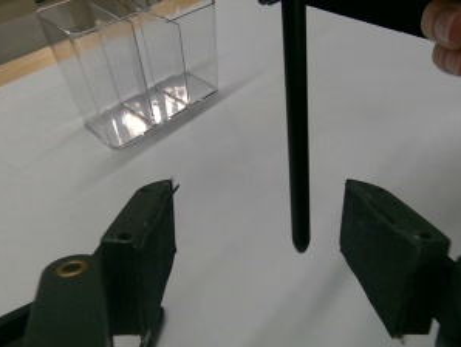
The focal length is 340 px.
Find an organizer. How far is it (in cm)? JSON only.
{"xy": [133, 47], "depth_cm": 24.9}
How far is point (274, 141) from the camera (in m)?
0.290
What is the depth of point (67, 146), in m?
0.296
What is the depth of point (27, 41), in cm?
178.0
